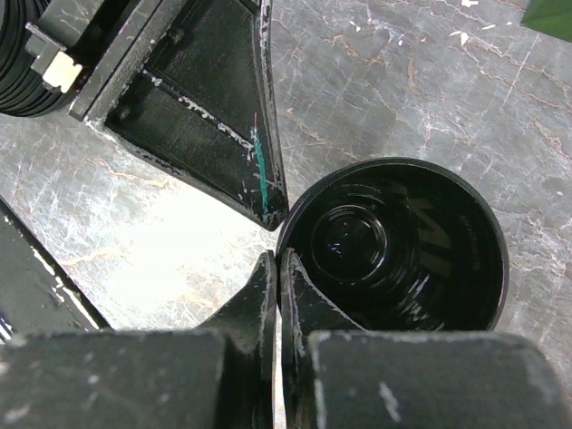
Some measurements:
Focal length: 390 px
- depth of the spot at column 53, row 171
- 30.9 centimeters, roughly.
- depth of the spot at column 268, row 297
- 9.8 centimeters, roughly.
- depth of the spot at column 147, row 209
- 29.7 centimeters, roughly.
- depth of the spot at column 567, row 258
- 25.6 centimeters, roughly.
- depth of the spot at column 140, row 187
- 29.8 centimeters, roughly.
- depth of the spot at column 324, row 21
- 28.2 centimeters, roughly.
